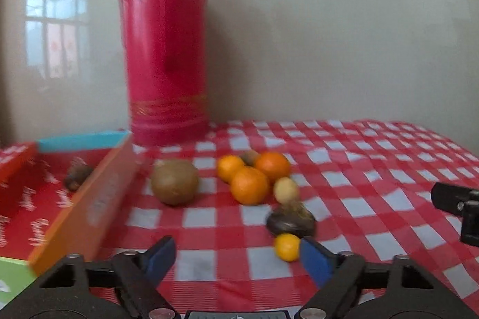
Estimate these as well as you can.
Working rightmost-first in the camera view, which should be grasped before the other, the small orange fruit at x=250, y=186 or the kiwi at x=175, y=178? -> the small orange fruit
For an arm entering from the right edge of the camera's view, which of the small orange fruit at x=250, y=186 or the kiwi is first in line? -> the small orange fruit
